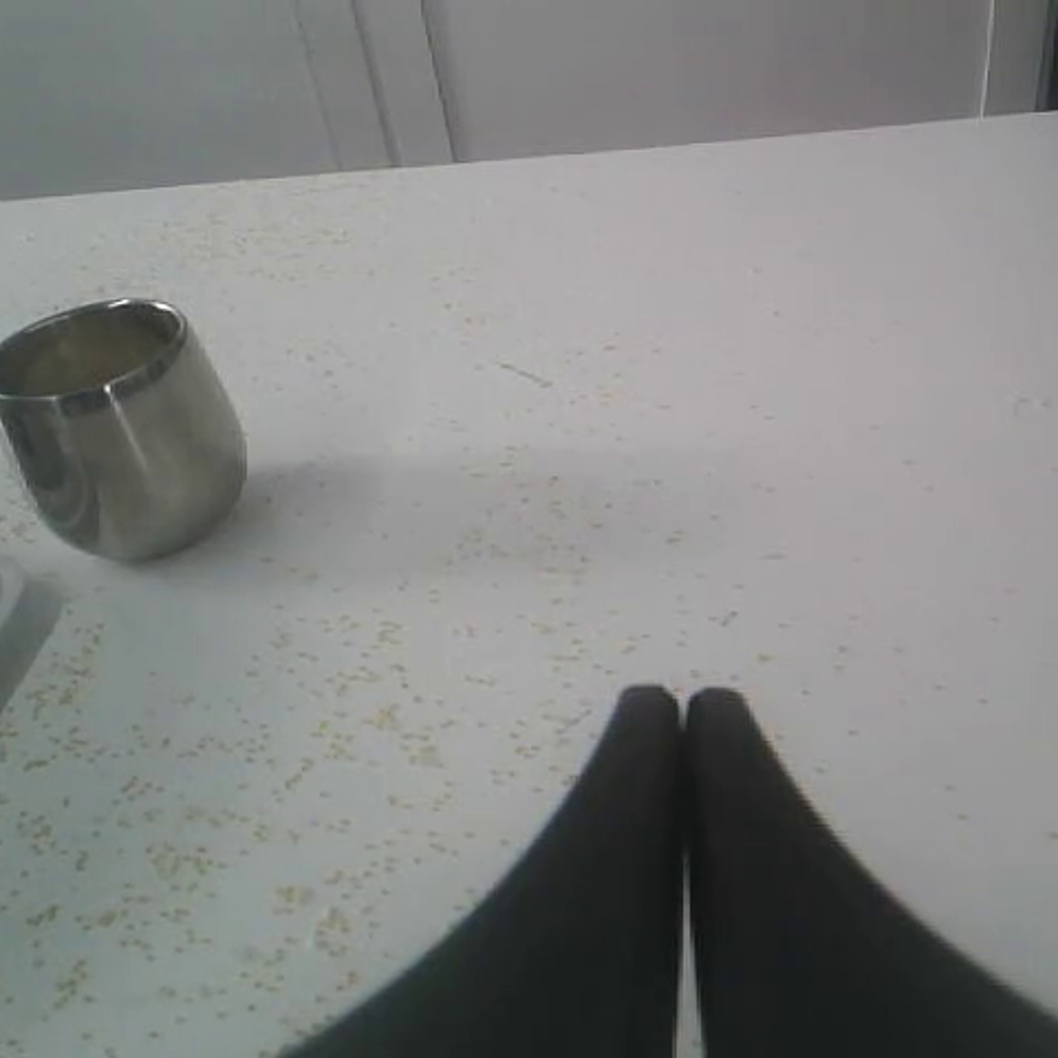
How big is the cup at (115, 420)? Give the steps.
Actual size ≈ 9.8 cm
Endpoints: (62, 312), (180, 549)
Size in pixels = √((180 - 62)² + (549 - 312)²) = 265 px
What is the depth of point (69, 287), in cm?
58.2
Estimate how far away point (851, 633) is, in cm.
36.6
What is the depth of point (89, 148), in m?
1.13
